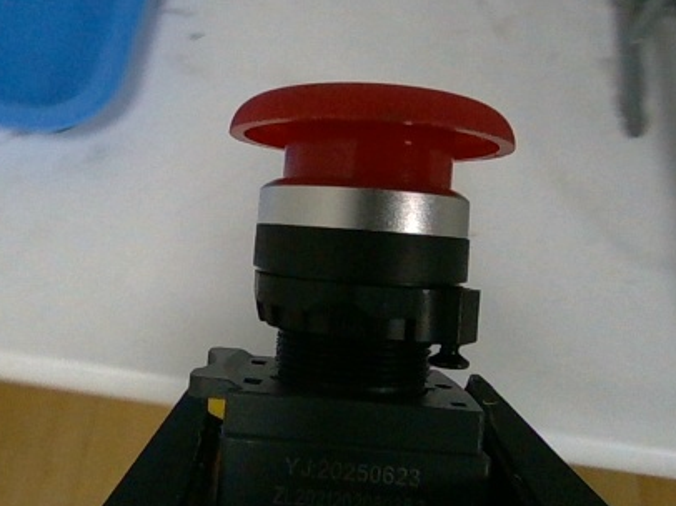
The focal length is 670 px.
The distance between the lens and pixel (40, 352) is twenty-seven centimetres.
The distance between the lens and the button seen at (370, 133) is eight centimetres.
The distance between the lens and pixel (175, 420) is eight centimetres.
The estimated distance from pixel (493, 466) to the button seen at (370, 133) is four centimetres.
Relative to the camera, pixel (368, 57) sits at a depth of thirty-seven centimetres.
